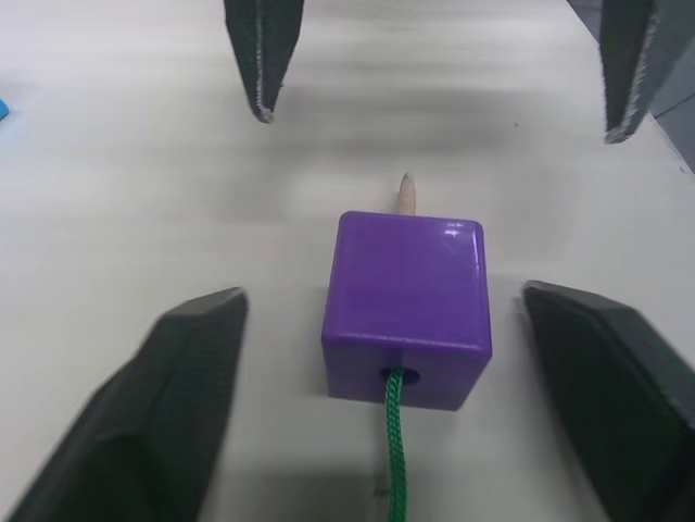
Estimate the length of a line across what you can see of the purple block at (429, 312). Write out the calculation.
Real size ~ 2.9 cm
Edge pixels: (327, 303), (489, 318)
Size in pixels = sqrt((489 - 327)**2 + (318 - 303)**2) = 163 px
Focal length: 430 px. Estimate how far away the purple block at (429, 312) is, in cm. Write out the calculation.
Distance = focal length * real size / size in pixels = 430 * 2.9 / 163 = 7.7 cm
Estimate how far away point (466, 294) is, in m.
0.078
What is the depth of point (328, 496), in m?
0.079
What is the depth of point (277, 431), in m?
0.087
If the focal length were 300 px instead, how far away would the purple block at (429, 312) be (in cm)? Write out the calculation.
Distance = focal length * real size / size in pixels = 300 * 2.9 / 163 = 5.3 cm
